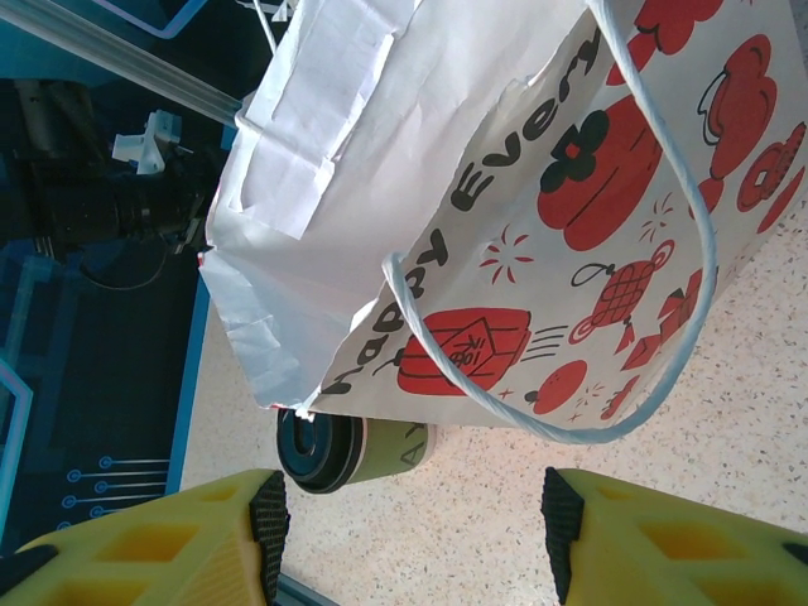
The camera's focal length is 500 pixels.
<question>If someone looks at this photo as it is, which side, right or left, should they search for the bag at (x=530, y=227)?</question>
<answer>Right</answer>
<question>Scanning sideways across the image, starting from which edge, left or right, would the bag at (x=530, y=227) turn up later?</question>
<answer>Left</answer>
